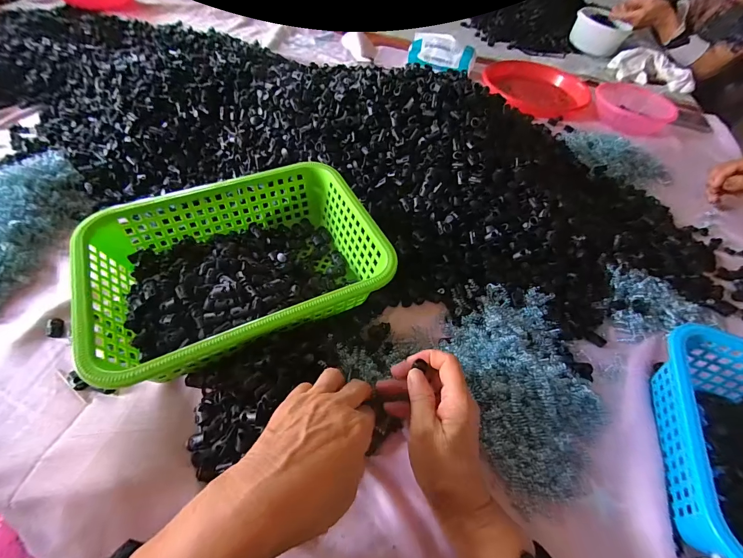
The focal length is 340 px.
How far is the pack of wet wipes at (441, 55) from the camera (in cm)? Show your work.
Edge pixels: (408, 48), (475, 56)
Real span ≈ 16.7 cm
Apparent span = √((475 - 408)² + (56 - 48)²) = 67 px
Distance from the camera = focal length × real span / apparent span = 340 × 16.7 / 67 = 84.7 cm
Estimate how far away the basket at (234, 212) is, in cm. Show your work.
Edge pixels: (70, 335), (396, 252)
Real span ≈ 38.8 cm
Apparent span = √((396 - 70)² + (335 - 252)²) = 336 px
Distance from the camera = focal length × real span / apparent span = 340 × 38.8 / 336 = 39.3 cm
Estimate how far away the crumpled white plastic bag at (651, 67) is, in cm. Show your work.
Edge pixels: (607, 64), (694, 83)
Real span ≈ 24.6 cm
Apparent span = √((694 - 607)² + (83 - 64)²) = 89 px
Distance from the camera = focal length × real span / apparent span = 340 × 24.6 / 89 = 94.0 cm
